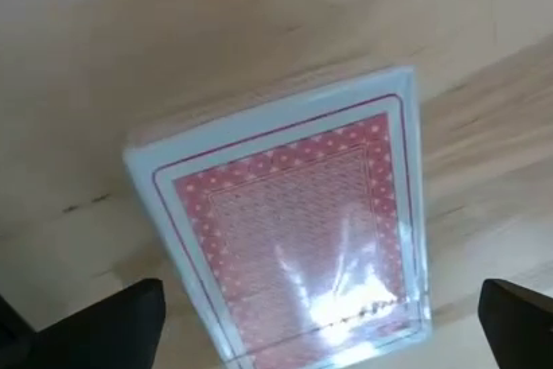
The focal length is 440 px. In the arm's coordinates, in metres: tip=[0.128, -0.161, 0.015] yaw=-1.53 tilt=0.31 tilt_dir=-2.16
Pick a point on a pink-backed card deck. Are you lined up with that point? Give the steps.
Pink-backed card deck: pixel (291, 228)
Spot straight below the gripper: (296, 242)
Offset right in the picture ≈ -0.002 m
Offset up in the picture ≈ 0.006 m
Picture right, in the arm's axes = (cos(yaw), sin(yaw)) = (cos(-1.53), sin(-1.53)) = (0.041, -0.999)
Picture up, in the arm's axes = (-sin(yaw), cos(yaw)) = (0.999, 0.041)
Move = offset right * picture right + offset up * picture up = -0.002 * (0.041, -0.999) + 0.006 * (0.999, 0.041) = (0.006, 0.002) m
New position = tip + move = (0.128, -0.161) + (0.006, 0.002) = (0.134, -0.159) m
Length of the move = sqrt(0.006^2 + 0.002^2) = 0.006 m
Lined up (within 0.02 m)? 0.006 < 0.02, so yes
